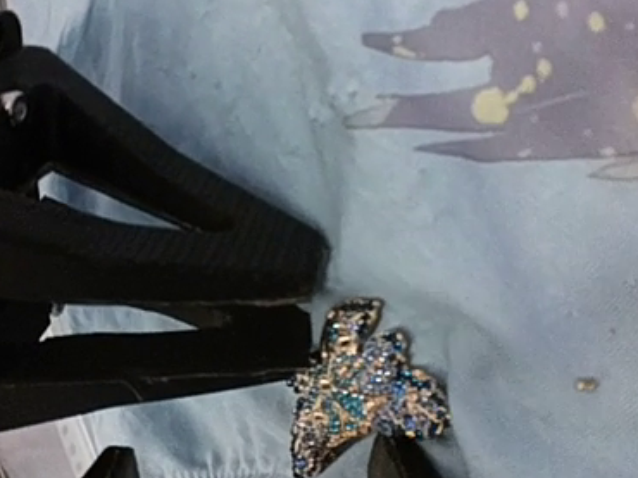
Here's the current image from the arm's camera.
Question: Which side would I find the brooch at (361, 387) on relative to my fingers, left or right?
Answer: right

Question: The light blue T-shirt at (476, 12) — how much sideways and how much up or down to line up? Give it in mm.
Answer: right by 29 millimeters and up by 75 millimeters

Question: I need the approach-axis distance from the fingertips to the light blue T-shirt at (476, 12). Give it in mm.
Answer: roughly 12 millimeters

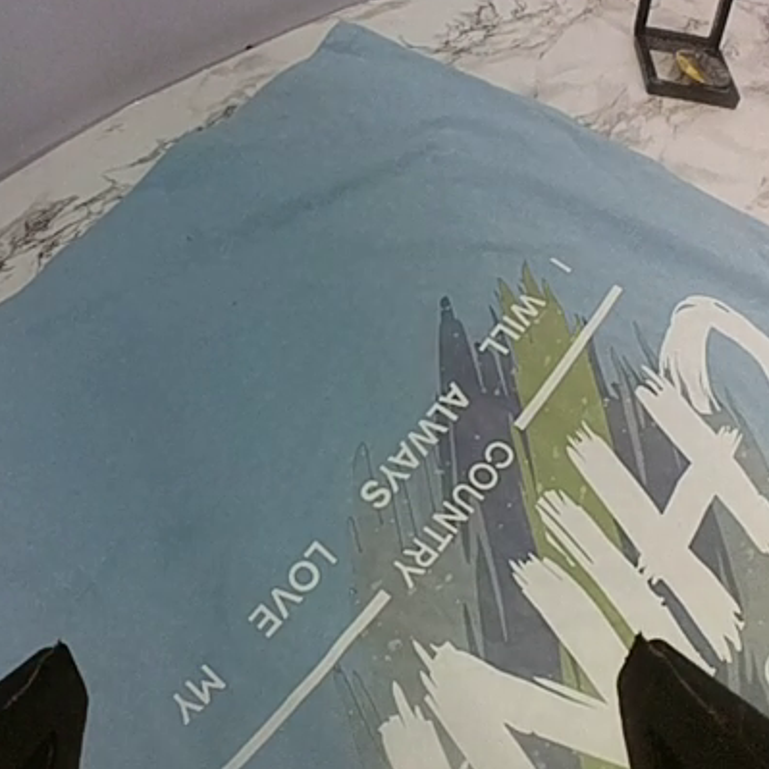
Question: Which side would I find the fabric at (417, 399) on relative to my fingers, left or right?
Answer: right

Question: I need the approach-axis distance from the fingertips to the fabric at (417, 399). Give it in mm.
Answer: roughly 191 millimeters

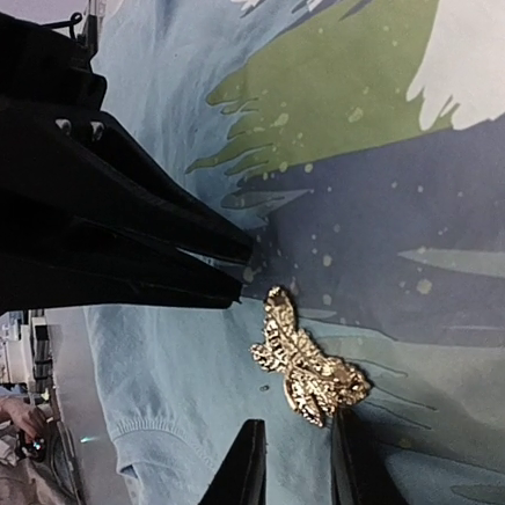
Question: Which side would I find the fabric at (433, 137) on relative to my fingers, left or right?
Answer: right

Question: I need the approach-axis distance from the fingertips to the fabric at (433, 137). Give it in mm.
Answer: roughly 17 millimeters

